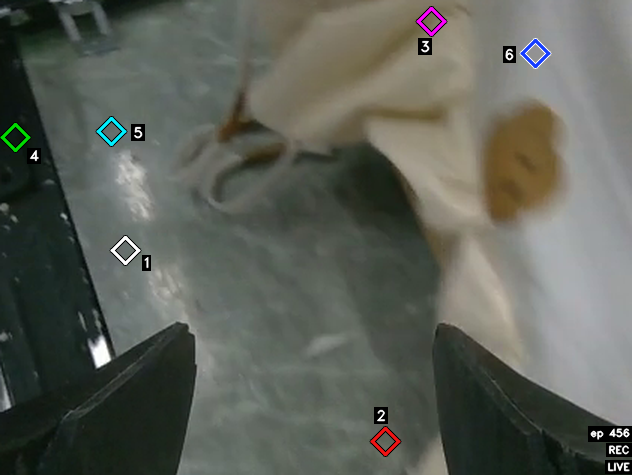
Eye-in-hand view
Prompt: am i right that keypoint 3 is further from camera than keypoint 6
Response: yes

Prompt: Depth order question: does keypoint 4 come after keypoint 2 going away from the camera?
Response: yes

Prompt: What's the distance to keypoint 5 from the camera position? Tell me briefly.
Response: About 382 mm from the camera.

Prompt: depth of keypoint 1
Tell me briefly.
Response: 361 mm or so.

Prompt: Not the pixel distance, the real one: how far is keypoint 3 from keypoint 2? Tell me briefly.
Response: Around 218 mm, point to point.

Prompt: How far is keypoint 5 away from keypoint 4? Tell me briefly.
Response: It's about 59 mm.

